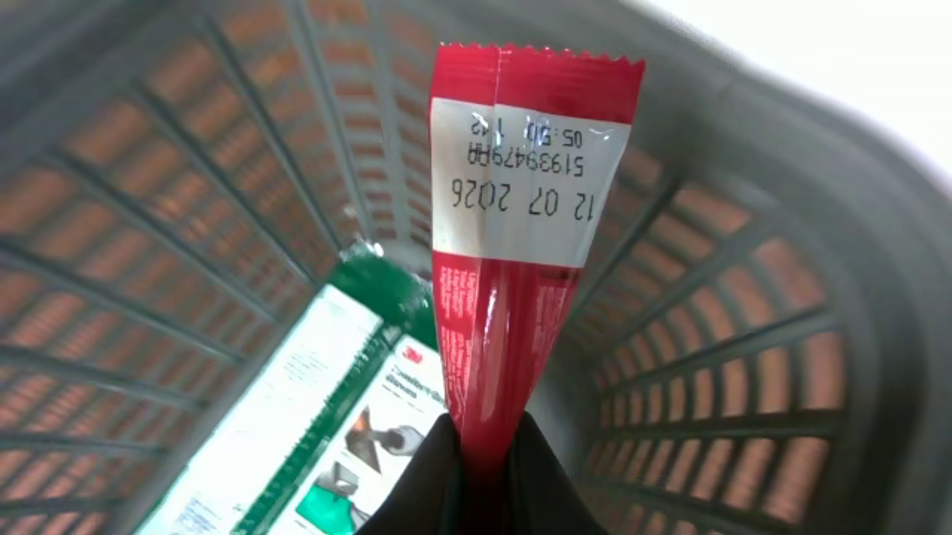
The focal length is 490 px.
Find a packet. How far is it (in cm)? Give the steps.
Pixel: (530, 106)
Edge pixels: (467, 477), (542, 50)
Span in pixels = sqrt((542 - 467)**2 + (477 - 50)**2) = 434 px
True span ~ 6.9 cm
Depth = focal length * true span / span in pixels = 490 * 6.9 / 434 = 7.8 cm
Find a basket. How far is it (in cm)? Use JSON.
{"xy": [216, 146], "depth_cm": 22.1}
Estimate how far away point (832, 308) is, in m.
0.155
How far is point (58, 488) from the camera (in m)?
0.251
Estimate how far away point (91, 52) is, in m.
0.160
